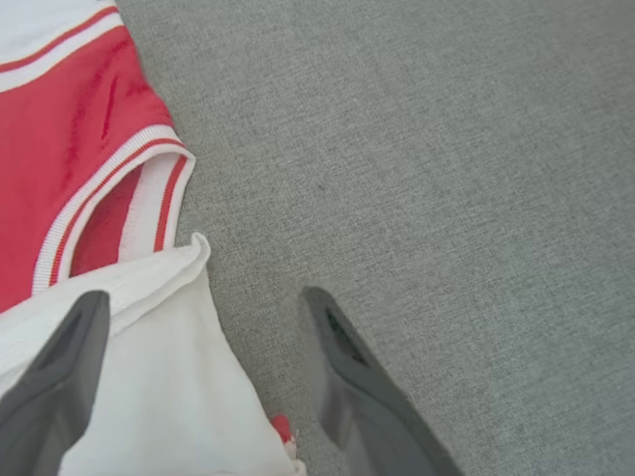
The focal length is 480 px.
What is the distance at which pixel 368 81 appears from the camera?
0.222 meters

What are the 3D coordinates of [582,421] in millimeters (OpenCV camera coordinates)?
(91, 64, 177)

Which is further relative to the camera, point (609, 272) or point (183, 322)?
point (609, 272)

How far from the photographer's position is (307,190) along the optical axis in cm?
19.9

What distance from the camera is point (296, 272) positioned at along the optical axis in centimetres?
18.5

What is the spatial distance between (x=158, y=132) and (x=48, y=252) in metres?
0.065

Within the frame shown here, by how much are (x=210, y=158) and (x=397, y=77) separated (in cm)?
8.9

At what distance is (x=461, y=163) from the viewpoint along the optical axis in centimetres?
20.9

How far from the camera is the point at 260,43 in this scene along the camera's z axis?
0.749 feet

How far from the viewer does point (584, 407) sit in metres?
0.178

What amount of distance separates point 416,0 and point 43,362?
0.769 feet

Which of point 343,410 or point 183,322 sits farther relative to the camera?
point 183,322

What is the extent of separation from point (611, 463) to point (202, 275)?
0.511 ft

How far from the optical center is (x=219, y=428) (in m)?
0.147

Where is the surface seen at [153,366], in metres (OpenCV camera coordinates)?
(-0.055, 0.043, 0.151)

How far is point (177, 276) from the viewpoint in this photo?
16.7cm

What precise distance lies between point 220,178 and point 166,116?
3.6cm

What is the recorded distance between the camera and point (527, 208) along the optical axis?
20.4 centimetres

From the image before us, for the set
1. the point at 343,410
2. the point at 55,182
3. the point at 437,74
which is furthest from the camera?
the point at 437,74

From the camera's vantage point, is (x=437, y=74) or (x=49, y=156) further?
(x=437, y=74)

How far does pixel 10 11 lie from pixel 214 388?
0.210 meters

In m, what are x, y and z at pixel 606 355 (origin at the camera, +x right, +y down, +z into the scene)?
(0.101, 0.042, 0.185)

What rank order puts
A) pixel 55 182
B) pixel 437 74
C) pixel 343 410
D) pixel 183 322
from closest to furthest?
pixel 343 410, pixel 183 322, pixel 55 182, pixel 437 74
